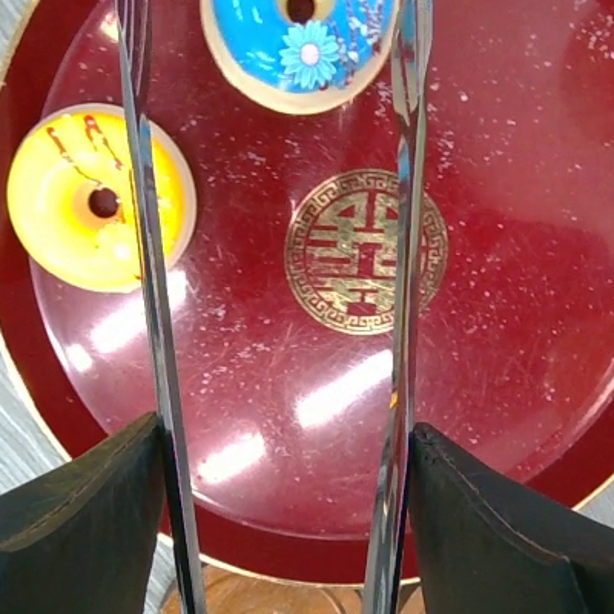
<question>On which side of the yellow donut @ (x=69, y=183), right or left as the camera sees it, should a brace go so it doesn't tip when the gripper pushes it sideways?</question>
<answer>left</answer>
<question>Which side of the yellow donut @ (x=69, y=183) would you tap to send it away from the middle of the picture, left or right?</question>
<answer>right</answer>
